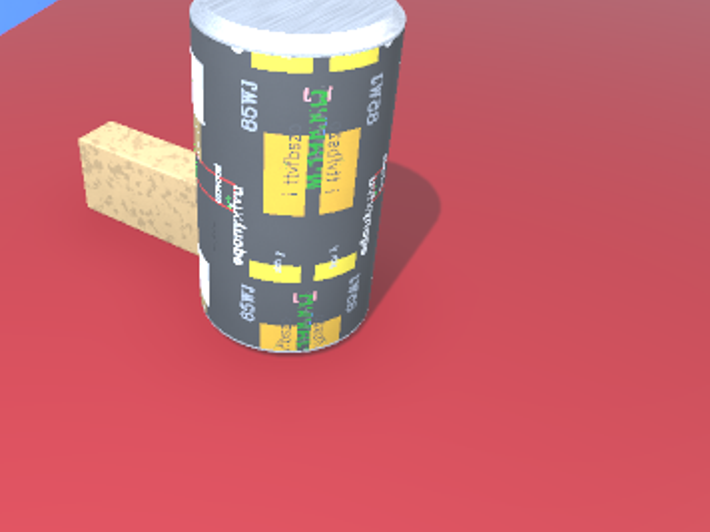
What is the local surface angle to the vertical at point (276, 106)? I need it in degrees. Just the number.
0
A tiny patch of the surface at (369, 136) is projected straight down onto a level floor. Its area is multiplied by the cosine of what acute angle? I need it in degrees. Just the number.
90
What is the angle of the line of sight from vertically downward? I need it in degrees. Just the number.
52
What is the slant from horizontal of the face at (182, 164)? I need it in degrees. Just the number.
1
